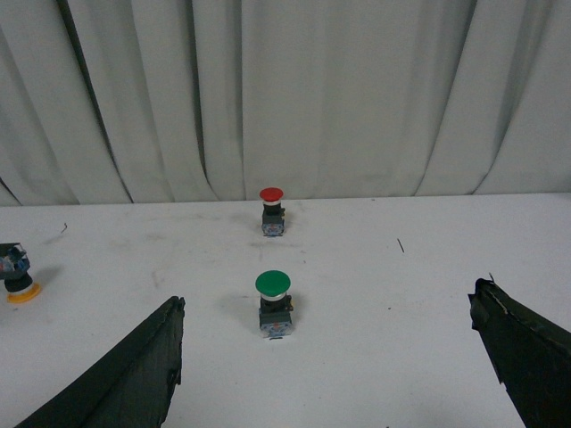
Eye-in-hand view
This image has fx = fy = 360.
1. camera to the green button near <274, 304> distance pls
Roughly 382 mm.
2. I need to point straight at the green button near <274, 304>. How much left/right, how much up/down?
Left by 21 mm, down by 202 mm.
